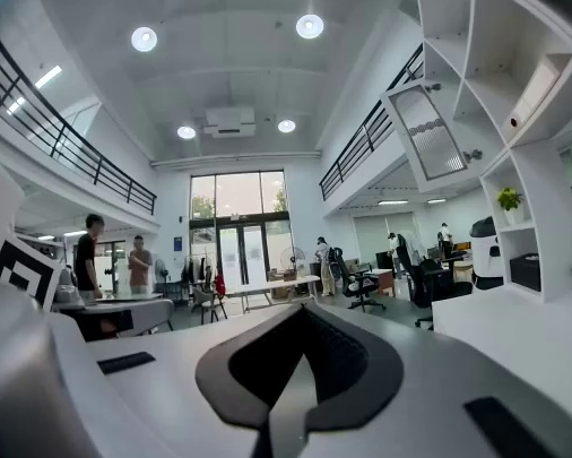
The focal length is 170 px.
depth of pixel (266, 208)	5.72 m
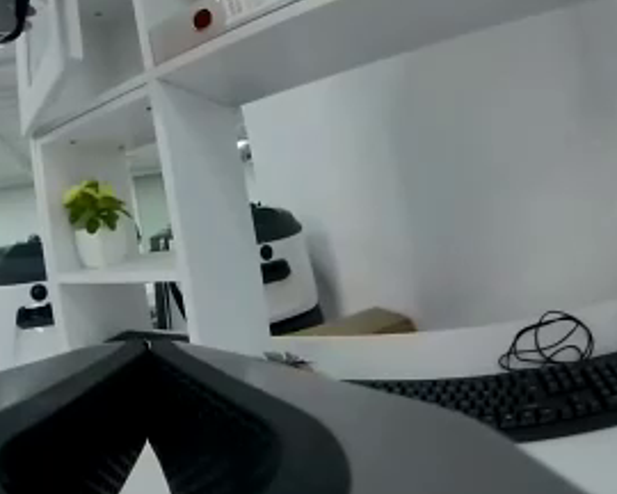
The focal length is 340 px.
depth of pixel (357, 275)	1.35 m
